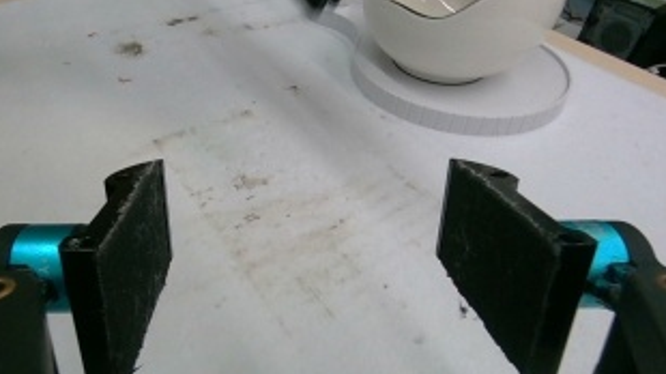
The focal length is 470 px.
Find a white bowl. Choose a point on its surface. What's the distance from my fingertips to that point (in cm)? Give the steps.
Where the fingertips would meet: pixel (304, 254), depth ≈ 11.2 cm
White bowl: pixel (460, 16), depth ≈ 28.4 cm
Ahead = object depth - fingertip depth = 28.4 - 11.2 = 17.2 cm
Right of the fingertips ≈ 11.0 cm
Down from the fingertips ≈ -13.3 cm
Straight-line distance = √(ahead² + right² + down²) = √(17.2² + 11.0² + (-13.3)²) = 24.4 cm
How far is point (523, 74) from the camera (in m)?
0.35
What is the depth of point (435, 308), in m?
0.22
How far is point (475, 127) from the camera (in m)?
0.32
